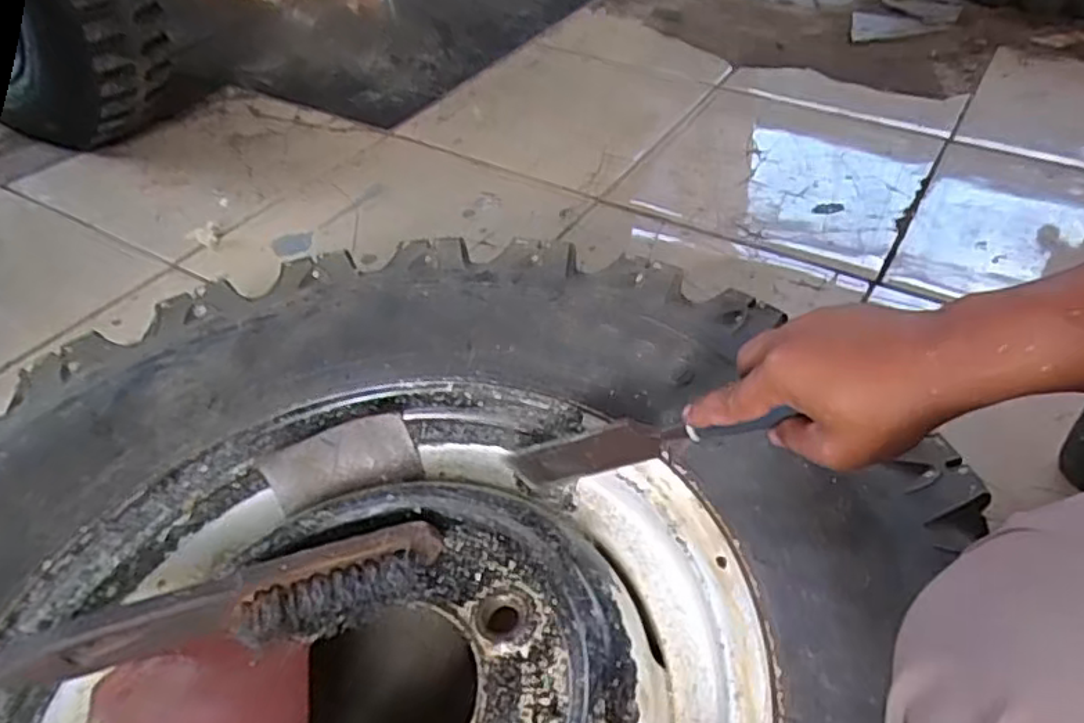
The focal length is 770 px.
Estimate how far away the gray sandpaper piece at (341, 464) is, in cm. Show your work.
Edge pixels: (266, 482), (413, 440)
True size ≈ 11.2 cm
Apparent size = √((413 - 266)² + (482 - 440)²) = 153 px
Distance = focal length × true size / apparent size = 770 × 11.2 / 153 = 56.4 cm
